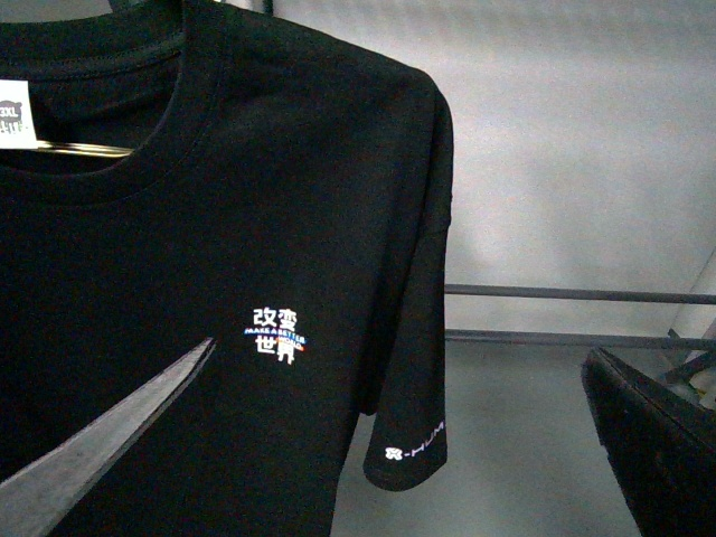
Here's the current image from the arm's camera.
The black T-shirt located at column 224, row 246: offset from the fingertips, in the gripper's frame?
Left 3.8 inches, down 2.5 inches, forward 7.2 inches

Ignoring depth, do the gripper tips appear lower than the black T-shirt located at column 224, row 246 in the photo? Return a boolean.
True

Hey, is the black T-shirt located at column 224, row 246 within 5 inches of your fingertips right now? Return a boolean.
False

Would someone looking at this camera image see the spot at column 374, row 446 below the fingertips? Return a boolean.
True

